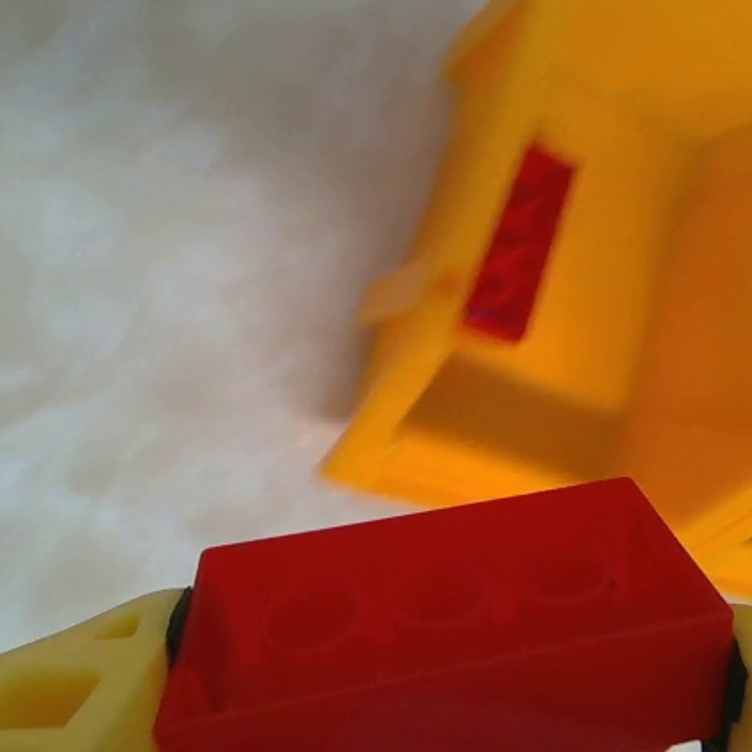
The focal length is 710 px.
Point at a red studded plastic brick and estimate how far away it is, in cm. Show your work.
Pixel: (413, 658)
Opposite edges: (162, 701), (726, 605)
Size in pixels = √((726 - 162)² + (701 - 605)²) = 572 px
Real size ≈ 6.4 cm
Depth = focal length × real size / size in pixels = 710 × 6.4 / 572 = 7.9 cm
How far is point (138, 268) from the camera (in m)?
0.210
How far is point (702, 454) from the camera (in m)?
0.231
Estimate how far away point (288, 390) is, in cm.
22.7
